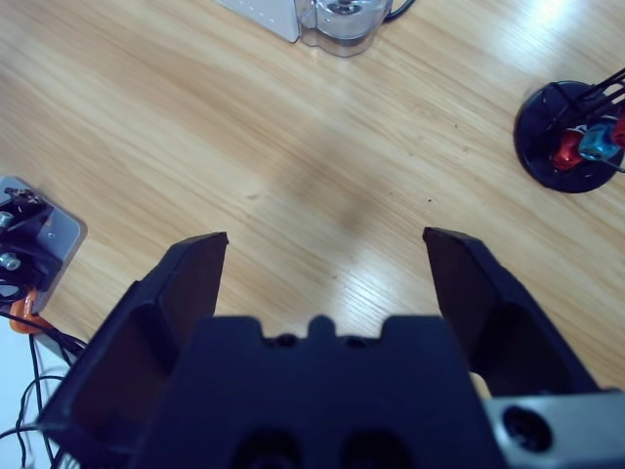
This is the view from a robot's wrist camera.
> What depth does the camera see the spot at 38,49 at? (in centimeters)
Looks like 30.5 cm.
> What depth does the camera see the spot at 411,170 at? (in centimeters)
Looks like 29.2 cm.
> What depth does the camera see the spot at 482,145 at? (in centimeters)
Looks like 28.9 cm.
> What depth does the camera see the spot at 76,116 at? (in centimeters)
Looks like 30.3 cm.
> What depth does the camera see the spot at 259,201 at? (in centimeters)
Looks like 29.7 cm.
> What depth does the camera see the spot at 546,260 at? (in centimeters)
Looks like 28.6 cm.
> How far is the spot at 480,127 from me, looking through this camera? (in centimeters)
The depth is 28.9 cm.
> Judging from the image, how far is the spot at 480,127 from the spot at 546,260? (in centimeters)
Around 14.8 cm.
